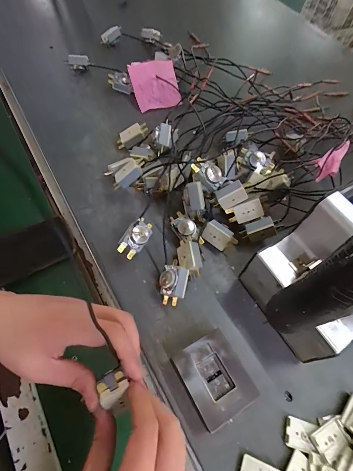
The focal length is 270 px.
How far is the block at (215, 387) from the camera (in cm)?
30.4
